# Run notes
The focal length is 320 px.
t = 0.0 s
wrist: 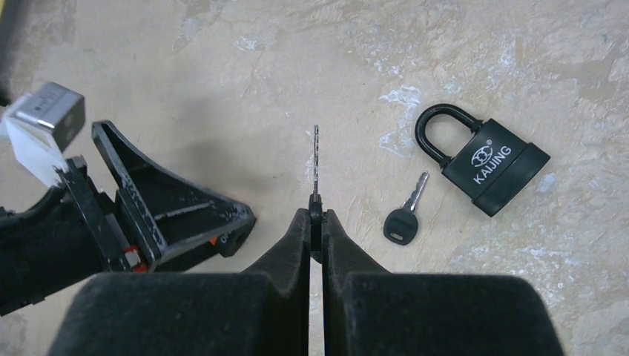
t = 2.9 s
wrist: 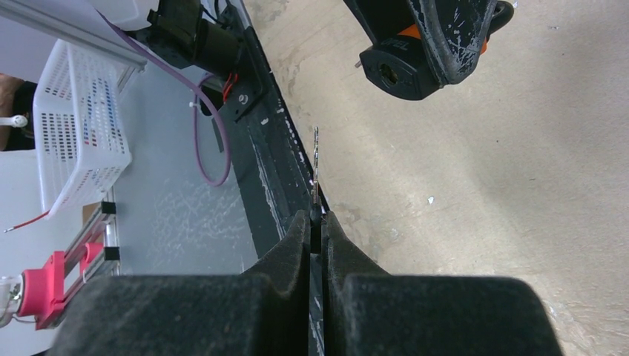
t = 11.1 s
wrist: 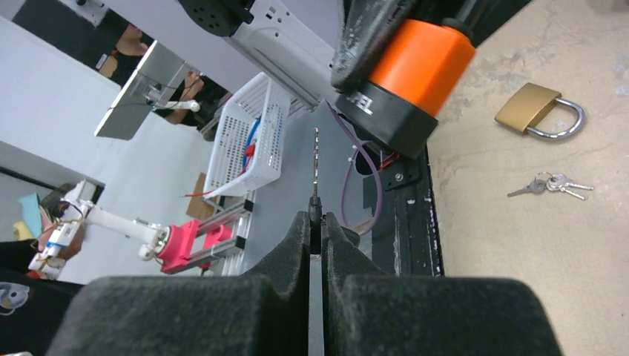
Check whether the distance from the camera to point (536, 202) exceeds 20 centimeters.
yes
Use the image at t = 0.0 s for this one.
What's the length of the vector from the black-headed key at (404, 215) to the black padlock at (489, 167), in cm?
7.4 centimeters
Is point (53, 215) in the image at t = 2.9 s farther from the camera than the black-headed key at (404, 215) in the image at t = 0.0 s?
yes
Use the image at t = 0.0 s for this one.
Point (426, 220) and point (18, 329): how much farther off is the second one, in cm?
16.6 centimeters
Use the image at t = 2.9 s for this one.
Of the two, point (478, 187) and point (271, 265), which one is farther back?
point (478, 187)
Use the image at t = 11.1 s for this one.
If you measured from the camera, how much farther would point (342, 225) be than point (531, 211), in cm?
21.9 centimeters
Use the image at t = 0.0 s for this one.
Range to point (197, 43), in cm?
32.4 centimeters
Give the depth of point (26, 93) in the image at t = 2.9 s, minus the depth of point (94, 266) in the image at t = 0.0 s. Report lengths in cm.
107.4 centimeters
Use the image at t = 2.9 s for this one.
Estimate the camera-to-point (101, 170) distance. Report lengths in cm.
63.3 centimeters
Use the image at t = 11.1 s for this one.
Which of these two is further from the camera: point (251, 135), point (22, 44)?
point (22, 44)
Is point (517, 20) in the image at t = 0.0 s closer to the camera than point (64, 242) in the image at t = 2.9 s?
yes
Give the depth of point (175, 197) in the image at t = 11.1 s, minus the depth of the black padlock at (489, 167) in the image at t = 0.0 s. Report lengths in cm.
242.2 centimeters
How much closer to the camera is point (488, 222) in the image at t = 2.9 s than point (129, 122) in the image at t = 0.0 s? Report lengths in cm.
11.5 centimeters
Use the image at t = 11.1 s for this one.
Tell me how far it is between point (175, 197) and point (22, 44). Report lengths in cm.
145.4 centimeters
